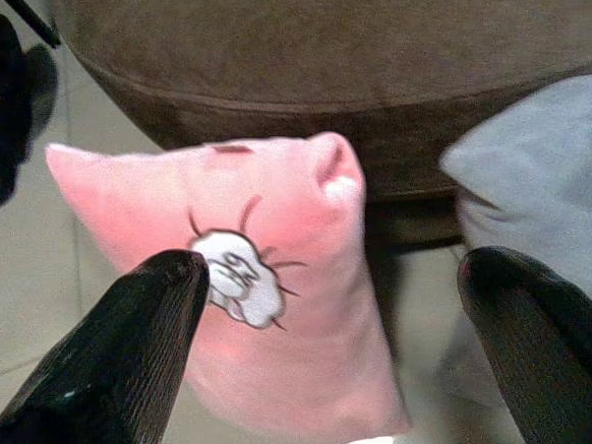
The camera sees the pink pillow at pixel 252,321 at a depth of 30 cm.
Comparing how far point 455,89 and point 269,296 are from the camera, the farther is point 269,296.
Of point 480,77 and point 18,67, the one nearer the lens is point 480,77.
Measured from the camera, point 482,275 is 9 cm away.
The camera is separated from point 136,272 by 8 cm.
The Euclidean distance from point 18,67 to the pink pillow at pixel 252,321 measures 96 cm.
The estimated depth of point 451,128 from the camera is 26 cm.
